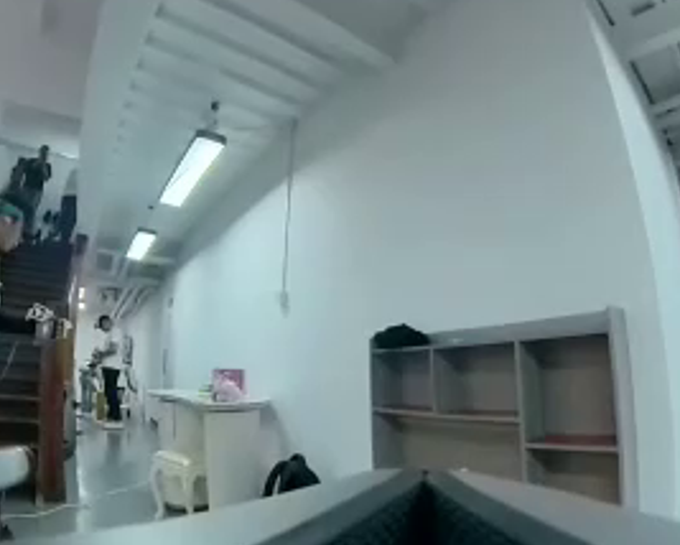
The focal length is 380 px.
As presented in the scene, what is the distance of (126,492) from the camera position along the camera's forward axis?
254.8 cm

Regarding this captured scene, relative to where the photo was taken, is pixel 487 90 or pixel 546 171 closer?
pixel 546 171

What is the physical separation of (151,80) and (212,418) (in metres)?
2.04

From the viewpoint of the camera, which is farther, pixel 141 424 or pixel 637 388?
pixel 141 424

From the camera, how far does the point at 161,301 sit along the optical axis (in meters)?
5.22

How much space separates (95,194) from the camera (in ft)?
11.27

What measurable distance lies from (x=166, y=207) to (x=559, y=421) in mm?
4245

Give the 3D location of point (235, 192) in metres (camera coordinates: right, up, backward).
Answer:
(-0.955, 0.720, -3.477)

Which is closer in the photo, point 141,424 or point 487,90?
point 487,90

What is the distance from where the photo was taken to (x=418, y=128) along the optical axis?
1.56 meters

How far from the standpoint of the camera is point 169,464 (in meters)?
2.02

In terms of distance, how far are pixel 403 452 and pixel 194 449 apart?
1308 millimetres

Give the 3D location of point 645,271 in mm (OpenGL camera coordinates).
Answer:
(753, 6, -758)

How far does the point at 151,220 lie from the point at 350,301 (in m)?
3.63

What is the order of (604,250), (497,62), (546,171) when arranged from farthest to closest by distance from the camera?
(497,62)
(546,171)
(604,250)

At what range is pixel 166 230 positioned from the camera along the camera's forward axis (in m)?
4.81

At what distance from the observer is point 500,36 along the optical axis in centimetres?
125.2

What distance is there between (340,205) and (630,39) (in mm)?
1728

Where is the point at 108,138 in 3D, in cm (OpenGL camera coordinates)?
(-171.1, 95.3, -261.5)

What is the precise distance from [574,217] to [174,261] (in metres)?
5.23

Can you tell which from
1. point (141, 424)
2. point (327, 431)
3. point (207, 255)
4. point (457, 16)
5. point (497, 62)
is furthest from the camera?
point (141, 424)

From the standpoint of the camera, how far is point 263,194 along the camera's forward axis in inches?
113.17

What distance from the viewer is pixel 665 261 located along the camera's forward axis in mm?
875
